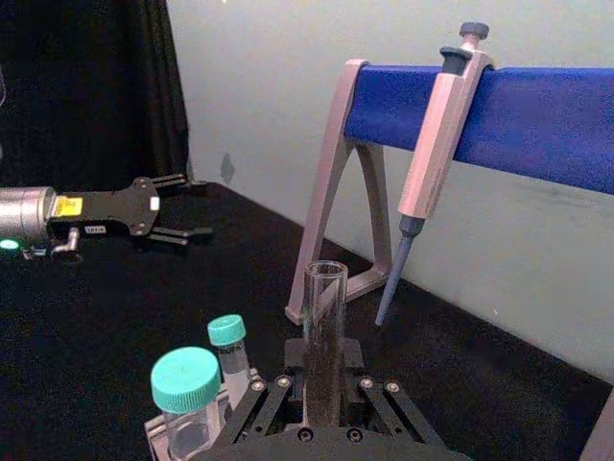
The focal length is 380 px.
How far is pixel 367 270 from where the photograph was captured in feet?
1.742

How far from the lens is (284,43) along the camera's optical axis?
588 mm

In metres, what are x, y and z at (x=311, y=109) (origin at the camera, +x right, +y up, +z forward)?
(0.010, 0.188, 0.583)

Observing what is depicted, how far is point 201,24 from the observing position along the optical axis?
76.8cm

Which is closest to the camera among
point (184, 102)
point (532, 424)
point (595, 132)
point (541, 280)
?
point (595, 132)

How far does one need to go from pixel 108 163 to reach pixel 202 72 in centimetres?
33.3

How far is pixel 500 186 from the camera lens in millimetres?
387

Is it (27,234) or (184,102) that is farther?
(184,102)

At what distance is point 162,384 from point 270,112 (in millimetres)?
565

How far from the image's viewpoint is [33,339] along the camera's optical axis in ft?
1.318

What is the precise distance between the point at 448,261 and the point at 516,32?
248 millimetres

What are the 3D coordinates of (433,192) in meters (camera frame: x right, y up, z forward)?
(0.093, 0.028, 0.274)

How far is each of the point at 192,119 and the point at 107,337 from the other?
65.6 cm

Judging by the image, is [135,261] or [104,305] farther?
[135,261]

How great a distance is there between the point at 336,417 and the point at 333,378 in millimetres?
16

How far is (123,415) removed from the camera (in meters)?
0.314

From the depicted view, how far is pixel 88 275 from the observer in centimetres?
52.2

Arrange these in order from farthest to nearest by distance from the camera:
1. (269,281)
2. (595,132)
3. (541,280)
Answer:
(269,281) → (541,280) → (595,132)

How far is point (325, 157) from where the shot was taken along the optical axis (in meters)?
0.380

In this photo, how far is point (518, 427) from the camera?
0.303 meters

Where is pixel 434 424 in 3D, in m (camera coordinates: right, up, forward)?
(0.105, -0.158, 0.306)

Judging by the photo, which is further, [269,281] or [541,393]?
[269,281]

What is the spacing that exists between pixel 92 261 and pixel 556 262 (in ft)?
1.950
